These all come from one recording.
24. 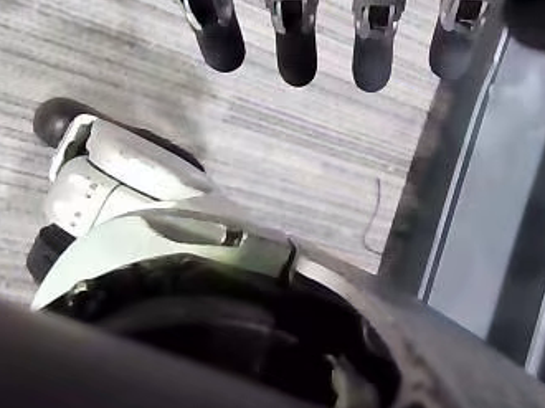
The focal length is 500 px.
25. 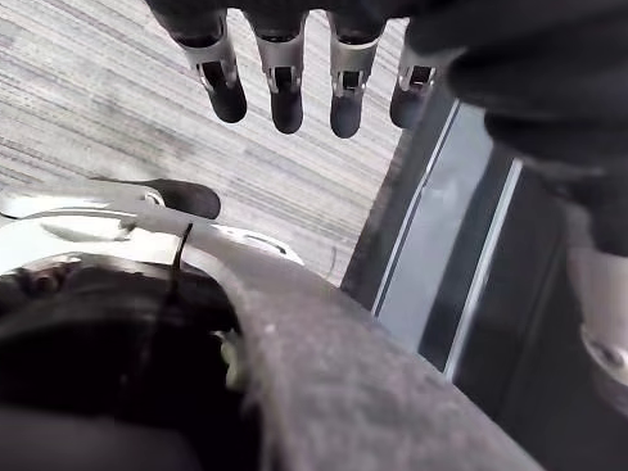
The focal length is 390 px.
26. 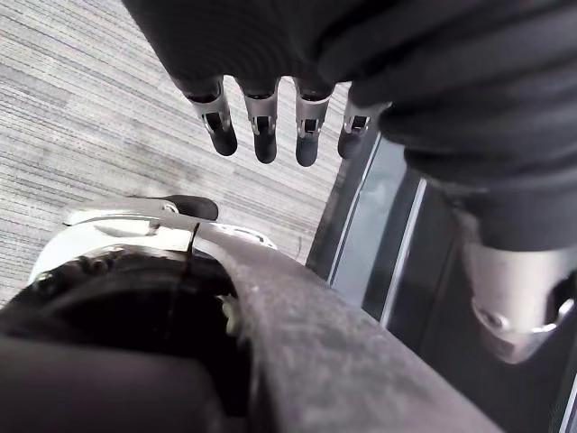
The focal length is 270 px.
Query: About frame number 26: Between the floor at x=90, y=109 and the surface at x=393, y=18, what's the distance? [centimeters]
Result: about 62.7 centimeters
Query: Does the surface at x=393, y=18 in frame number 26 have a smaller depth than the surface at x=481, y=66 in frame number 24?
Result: yes
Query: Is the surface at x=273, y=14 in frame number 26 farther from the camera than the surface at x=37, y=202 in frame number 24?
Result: no
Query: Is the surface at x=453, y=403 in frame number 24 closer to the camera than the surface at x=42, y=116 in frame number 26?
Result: yes
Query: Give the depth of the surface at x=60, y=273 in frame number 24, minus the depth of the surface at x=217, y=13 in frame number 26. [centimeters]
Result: 12.4 centimeters
